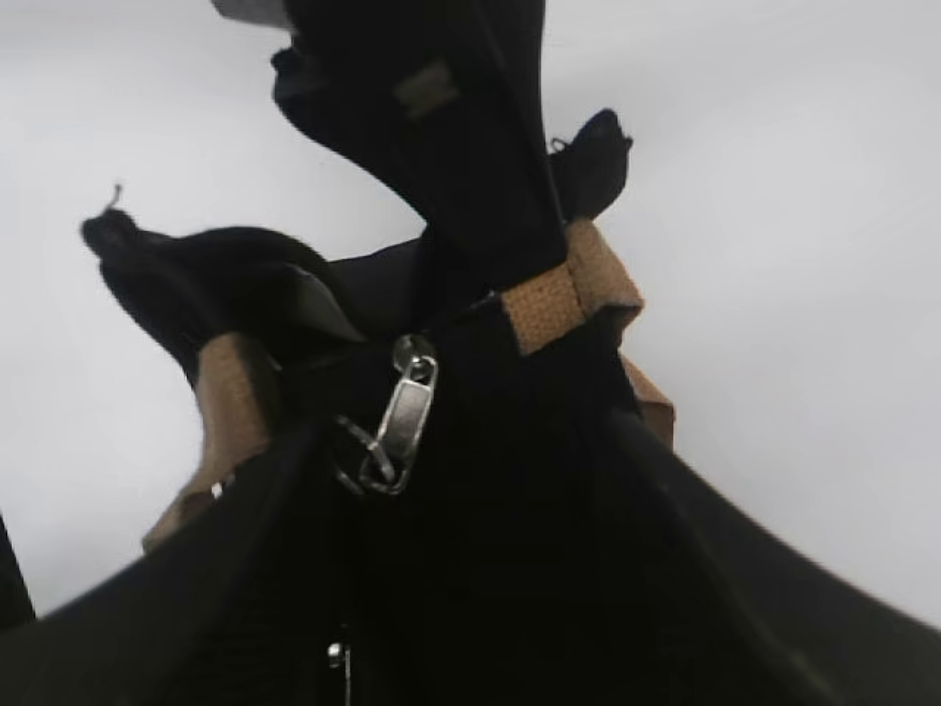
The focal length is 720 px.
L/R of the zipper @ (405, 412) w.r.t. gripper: left
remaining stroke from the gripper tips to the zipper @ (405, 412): 0.027 metres
